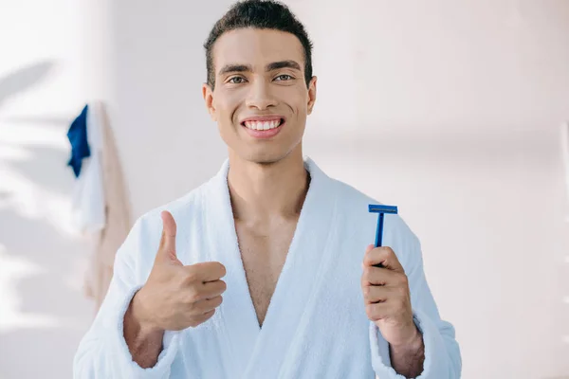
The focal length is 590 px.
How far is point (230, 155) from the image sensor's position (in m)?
1.30

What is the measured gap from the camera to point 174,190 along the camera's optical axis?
9.16ft

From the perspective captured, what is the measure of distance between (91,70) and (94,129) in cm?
29

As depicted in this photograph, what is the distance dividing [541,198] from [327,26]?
4.42ft

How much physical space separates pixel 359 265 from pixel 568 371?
7.35 feet

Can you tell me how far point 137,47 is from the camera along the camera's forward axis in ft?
9.09

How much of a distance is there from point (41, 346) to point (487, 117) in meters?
2.38

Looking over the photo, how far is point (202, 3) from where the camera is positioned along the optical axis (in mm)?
2785

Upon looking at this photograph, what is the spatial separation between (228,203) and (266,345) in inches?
12.6

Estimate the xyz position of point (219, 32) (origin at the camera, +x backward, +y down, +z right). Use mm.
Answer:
(-1272, -339, -140)

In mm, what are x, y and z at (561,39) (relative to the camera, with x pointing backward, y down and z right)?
(-2906, -742, 1369)

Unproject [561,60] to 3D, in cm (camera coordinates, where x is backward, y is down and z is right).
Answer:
(-291, -64, 137)

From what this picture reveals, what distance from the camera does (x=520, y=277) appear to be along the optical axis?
2865mm

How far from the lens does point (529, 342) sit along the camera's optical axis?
288cm

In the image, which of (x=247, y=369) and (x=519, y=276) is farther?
(x=519, y=276)

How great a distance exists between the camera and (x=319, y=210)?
4.16 ft

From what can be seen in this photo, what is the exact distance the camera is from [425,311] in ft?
3.91

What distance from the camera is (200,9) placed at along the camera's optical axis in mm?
2781

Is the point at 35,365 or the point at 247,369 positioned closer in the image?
the point at 247,369

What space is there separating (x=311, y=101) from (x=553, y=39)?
6.75 ft

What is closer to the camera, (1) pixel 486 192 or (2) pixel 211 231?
(2) pixel 211 231
